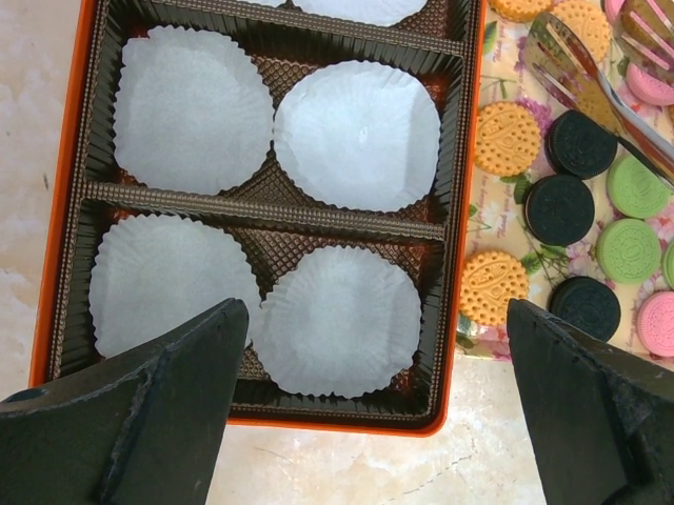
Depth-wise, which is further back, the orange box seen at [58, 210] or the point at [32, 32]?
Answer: Out of the orange box seen at [58, 210] and the point at [32, 32], the one further from the camera is the point at [32, 32].
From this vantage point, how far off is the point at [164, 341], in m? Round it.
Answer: Looking through the camera, the point at [164, 341] is about 0.11 m away.
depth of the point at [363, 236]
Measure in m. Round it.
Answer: Measured from the camera, the point at [363, 236] is 0.26 m away.
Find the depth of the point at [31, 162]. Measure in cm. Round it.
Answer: The point at [31, 162] has a depth from the camera of 28 cm.
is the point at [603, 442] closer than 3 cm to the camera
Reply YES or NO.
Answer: NO
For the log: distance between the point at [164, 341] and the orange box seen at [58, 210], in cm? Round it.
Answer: A straight line from the point at [164, 341] to the orange box seen at [58, 210] would be 15 cm long.
